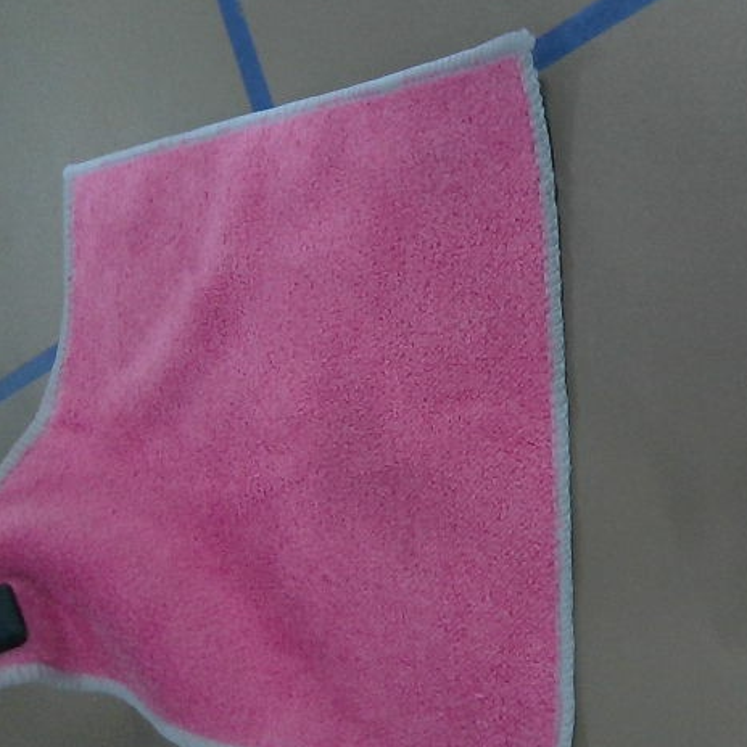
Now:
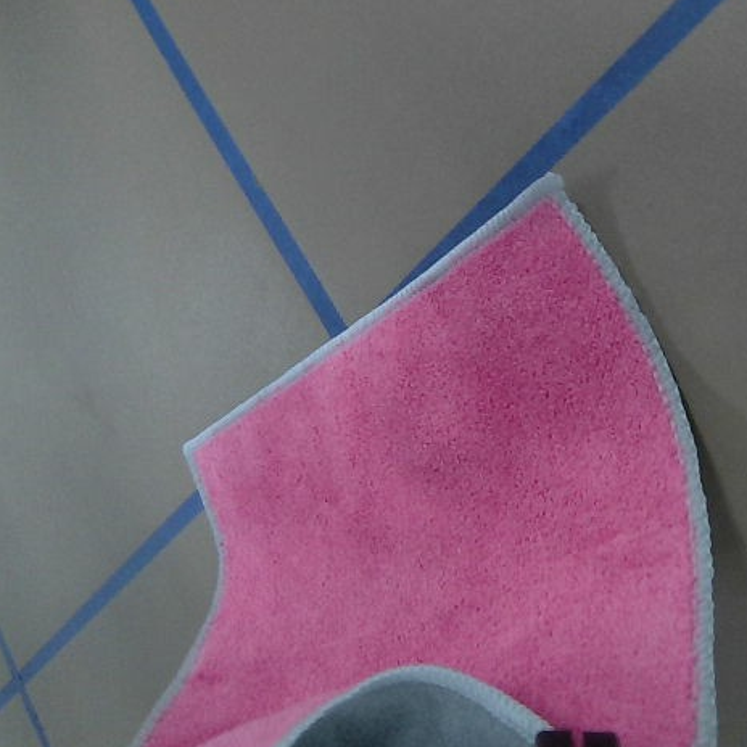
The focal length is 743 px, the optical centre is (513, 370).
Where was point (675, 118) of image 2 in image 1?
[696, 37]
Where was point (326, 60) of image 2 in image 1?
out of view
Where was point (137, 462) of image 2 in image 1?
[8, 297]
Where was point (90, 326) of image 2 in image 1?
out of view
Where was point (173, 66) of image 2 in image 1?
out of view
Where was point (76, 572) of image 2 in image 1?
out of view
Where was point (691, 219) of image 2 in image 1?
[686, 146]
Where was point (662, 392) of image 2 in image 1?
moved
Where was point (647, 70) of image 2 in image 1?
out of view
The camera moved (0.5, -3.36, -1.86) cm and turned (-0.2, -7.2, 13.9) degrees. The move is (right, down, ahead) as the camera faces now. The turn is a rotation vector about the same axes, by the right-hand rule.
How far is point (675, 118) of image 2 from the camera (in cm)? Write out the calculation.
Same point in image 1: (696, 37)
Lens distortion: small
With the camera's turn undone = (696, 37) rotated by (0.2, 7.2, -13.9) degrees = (708, -24)
Shift in y = -24 − 118 = -142 px
Pixels from centre = -24 − 370 = -394 px
Depth = (focal length × move down − pixels from centre × move ahead) ÷ shift = (743 × (-3.36) − (-394) × (-1.86)) ÷ (-142) = (-2496.48 − 732.84) ÷ (-142) = -3229.32 ÷ (-142) = 22.7 cm
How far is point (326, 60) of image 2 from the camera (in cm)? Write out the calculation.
Same point in image 1: out of view, so can't triangulate
Depth by eye ≈ 29.8 cm
